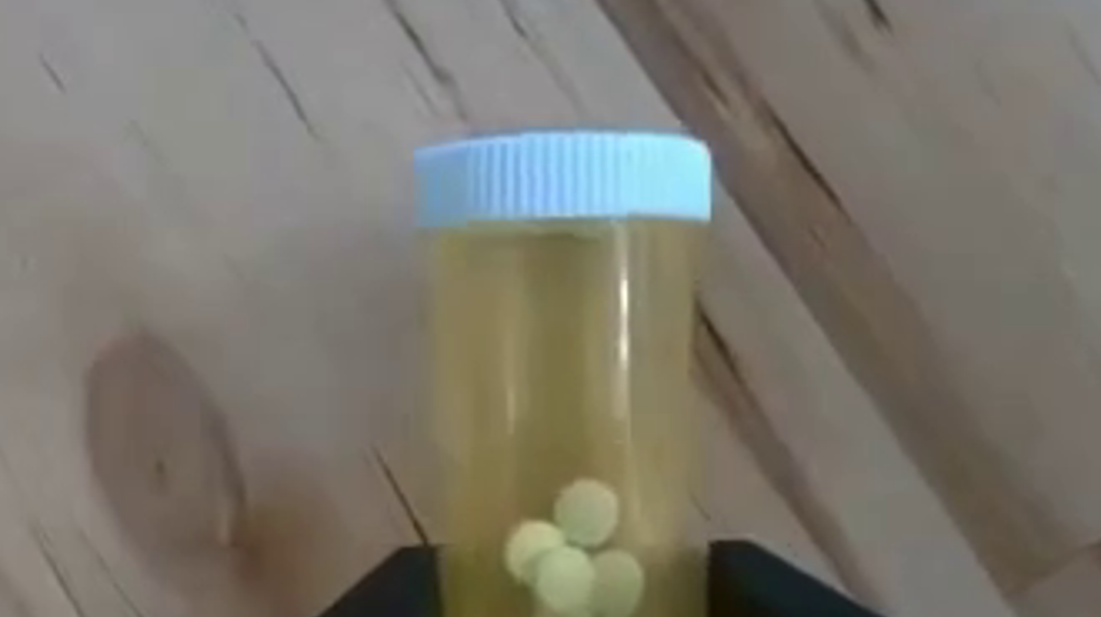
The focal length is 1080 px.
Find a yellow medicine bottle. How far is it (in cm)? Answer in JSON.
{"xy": [562, 468], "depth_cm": 9.2}
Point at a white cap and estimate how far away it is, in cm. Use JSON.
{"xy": [562, 181], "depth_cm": 8.6}
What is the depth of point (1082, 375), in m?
0.103
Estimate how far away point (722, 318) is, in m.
0.107
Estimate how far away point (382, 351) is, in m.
0.112
